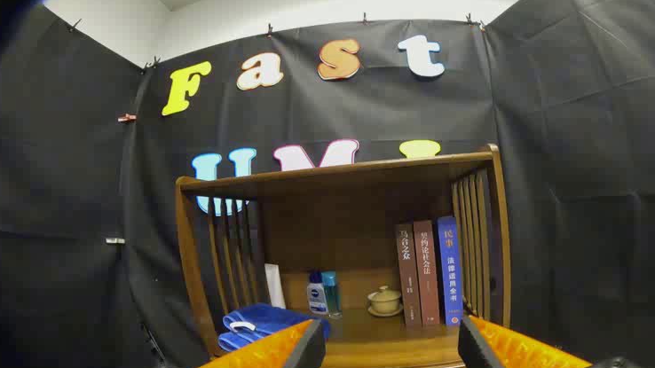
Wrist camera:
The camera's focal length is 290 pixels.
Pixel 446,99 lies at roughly 1147 mm from the camera.
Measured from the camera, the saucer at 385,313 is 615 mm away.
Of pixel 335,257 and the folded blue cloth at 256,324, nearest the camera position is the folded blue cloth at 256,324.
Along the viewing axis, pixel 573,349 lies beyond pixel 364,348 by 97 mm.
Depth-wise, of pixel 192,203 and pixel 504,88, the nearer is pixel 192,203.
